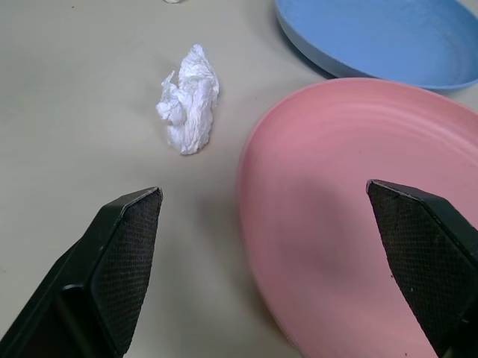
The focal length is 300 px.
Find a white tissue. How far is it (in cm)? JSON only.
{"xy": [187, 104], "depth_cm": 16.2}
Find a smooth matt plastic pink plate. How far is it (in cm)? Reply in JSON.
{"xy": [337, 134], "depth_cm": 19.5}
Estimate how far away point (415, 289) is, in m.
0.075
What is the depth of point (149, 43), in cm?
22.9
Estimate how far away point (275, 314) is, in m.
0.123
